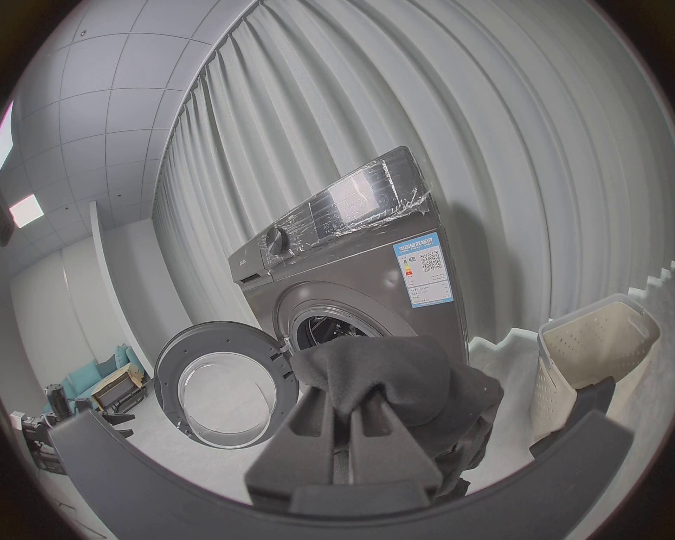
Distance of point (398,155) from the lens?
Somewhere near 0.221 m.
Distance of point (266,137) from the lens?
Somewhere near 0.888 m.
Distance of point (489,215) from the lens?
Somewhere near 0.579 m.
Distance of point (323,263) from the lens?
Somewhere near 0.344 m.
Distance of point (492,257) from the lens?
Somewhere near 0.613 m.
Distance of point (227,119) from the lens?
Somewhere near 1.001 m.
